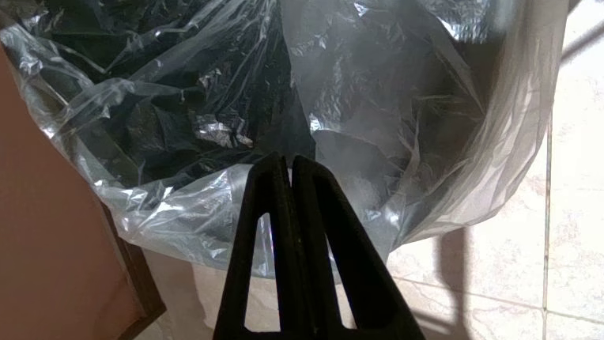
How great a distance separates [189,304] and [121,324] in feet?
0.405

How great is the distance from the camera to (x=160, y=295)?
0.880 metres

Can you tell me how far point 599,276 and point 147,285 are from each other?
2.209 ft

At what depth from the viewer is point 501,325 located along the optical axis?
0.522 m

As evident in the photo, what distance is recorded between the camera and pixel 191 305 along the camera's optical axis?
83.9 cm

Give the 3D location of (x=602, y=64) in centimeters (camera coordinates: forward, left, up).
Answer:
(37.6, -20.6, 7.3)

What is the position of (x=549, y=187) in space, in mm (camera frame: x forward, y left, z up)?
(435, -200, -14)

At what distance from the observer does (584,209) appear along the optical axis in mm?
428

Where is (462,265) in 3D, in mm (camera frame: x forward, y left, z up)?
(515, -156, -94)

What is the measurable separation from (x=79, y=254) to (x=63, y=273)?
38 mm

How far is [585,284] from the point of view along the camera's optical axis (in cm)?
45.6

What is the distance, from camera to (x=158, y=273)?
0.850 metres

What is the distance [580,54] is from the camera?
0.381 meters

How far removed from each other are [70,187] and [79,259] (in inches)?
4.59

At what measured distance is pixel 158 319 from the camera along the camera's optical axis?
3.060ft

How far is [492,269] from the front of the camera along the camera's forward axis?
0.499 meters
